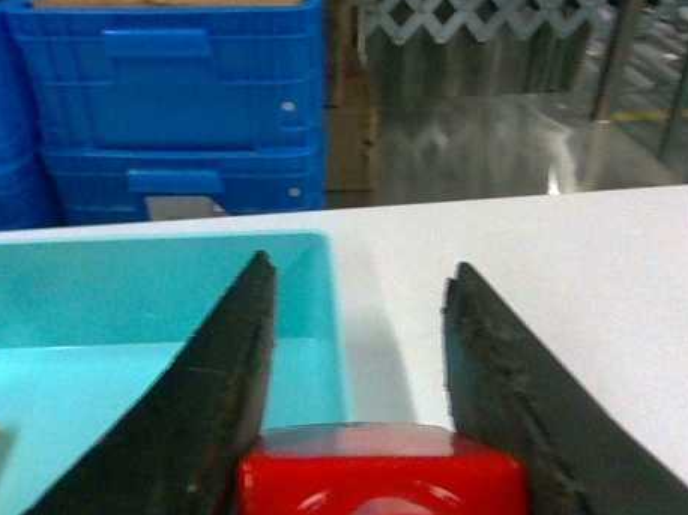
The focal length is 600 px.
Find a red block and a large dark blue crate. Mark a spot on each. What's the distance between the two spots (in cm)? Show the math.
Red block: pixel (355, 481), depth ≈ 6.5 cm
Large dark blue crate: pixel (132, 78), depth ≈ 62.9 cm
Offset across the image ≈ 24.1 cm
Depth offset = 62.9 − 6.5 = 56.4 cm
Distance = √(offset across the image² + depth offset²) = √(24.1² + 56.4²) = 61.3 cm
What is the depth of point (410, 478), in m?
0.065
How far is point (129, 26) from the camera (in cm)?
60.1
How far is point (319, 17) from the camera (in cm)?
62.8
